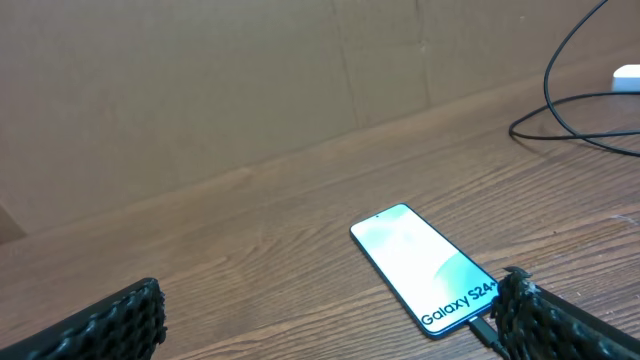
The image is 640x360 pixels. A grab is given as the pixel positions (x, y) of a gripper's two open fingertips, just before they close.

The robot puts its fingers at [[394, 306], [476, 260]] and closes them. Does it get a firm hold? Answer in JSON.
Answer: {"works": true}

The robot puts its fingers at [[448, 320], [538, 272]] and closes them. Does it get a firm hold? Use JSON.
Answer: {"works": false, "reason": "finger_hits_object"}

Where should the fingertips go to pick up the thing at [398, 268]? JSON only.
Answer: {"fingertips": [[377, 283], [457, 244]]}

